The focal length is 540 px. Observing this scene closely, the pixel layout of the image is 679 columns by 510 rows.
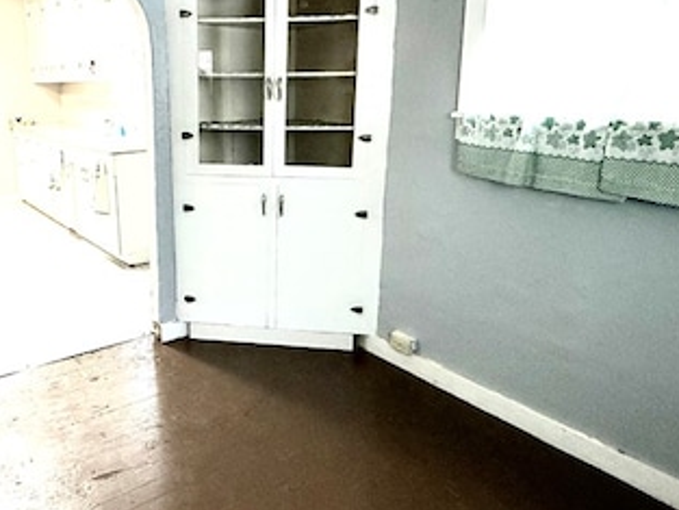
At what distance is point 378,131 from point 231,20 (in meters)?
0.96

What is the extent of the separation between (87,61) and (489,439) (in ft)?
15.2

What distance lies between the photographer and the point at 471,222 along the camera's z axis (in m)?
2.49

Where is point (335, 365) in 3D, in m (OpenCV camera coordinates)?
(-0.06, 0.55, 2.89)

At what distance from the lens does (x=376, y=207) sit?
2.80 meters

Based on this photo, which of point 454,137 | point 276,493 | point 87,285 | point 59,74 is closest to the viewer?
point 276,493

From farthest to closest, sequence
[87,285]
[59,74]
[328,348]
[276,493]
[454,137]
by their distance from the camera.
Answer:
[59,74] > [87,285] > [328,348] > [454,137] > [276,493]

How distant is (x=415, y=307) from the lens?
110 inches

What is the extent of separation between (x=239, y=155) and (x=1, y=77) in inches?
182

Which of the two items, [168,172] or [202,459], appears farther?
[168,172]

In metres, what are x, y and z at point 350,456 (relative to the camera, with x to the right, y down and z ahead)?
(0.01, 0.76, 2.20)

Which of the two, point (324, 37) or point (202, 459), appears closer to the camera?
point (202, 459)

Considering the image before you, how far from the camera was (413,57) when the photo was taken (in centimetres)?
253

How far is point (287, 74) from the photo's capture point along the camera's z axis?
2627mm

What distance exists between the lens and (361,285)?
292 cm

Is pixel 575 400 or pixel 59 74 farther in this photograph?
pixel 59 74

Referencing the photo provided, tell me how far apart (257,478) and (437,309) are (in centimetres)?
115

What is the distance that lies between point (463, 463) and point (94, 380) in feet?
5.45

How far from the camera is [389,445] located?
229 cm

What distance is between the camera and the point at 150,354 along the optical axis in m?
2.83

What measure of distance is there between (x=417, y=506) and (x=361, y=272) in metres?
1.20

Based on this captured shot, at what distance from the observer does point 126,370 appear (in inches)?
105

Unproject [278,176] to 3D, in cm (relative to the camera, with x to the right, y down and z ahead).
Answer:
(-33, -41, 275)
